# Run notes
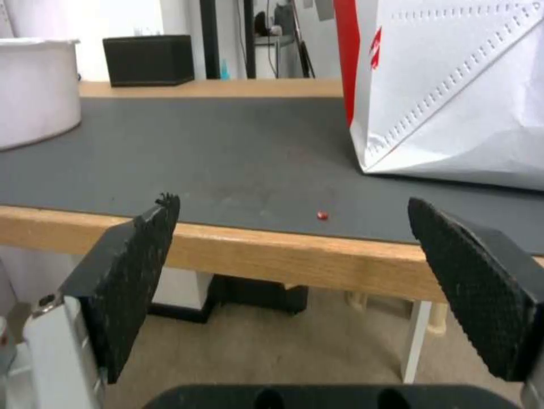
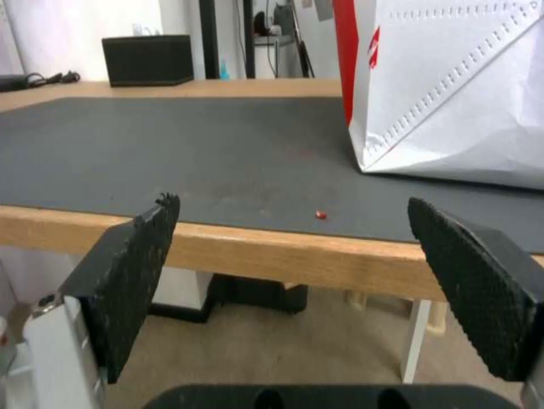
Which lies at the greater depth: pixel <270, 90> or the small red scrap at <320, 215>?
pixel <270, 90>
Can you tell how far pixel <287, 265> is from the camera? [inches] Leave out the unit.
8.3
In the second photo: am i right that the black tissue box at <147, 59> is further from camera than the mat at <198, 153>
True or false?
True.
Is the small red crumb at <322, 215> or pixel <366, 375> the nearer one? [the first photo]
small red crumb at <322, 215>
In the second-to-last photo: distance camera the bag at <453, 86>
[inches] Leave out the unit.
8.6
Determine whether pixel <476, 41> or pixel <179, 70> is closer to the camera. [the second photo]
pixel <476, 41>
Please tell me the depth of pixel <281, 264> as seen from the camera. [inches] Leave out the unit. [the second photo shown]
8.3
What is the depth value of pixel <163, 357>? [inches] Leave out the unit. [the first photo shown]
41.8
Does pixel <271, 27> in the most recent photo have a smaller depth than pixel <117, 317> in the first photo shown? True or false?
False.
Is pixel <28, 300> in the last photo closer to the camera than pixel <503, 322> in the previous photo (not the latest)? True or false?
False.
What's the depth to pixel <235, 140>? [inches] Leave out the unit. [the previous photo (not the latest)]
14.5
